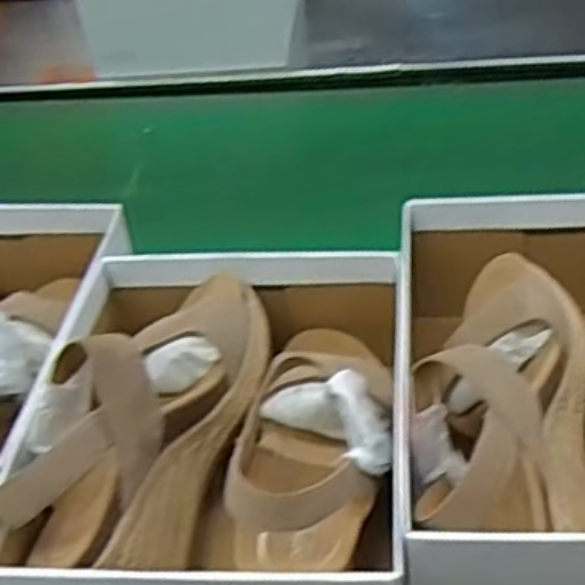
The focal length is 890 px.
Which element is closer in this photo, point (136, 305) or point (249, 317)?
point (249, 317)

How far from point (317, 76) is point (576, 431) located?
2.157 ft

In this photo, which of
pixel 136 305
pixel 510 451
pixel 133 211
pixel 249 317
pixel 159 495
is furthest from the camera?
pixel 133 211

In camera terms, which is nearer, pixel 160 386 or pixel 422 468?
pixel 422 468

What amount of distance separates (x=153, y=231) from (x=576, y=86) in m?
0.490

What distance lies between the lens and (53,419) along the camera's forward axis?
1.672 ft

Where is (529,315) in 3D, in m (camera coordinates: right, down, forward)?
(0.150, 0.015, 0.550)

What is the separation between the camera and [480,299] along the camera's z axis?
0.608 meters

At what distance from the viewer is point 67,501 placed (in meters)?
0.518

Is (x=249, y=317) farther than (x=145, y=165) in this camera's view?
No

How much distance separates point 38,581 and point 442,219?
368 mm

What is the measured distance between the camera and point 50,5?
1507mm

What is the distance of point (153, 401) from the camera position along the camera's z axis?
51.1 cm

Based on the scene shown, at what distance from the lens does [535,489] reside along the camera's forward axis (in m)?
0.456

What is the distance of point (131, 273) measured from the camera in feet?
2.125

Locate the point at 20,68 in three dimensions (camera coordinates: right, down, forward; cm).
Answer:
(-44.2, -36.3, 150.3)

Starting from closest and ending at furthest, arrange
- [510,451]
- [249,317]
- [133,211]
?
[510,451] < [249,317] < [133,211]

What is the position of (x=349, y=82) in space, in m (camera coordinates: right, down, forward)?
(0.068, -0.249, 1.069)

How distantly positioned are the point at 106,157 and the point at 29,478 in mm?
569

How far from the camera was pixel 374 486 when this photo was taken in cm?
47.7

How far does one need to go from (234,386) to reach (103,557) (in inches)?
5.67

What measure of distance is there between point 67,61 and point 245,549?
4.080ft

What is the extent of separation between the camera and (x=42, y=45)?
1.511 metres
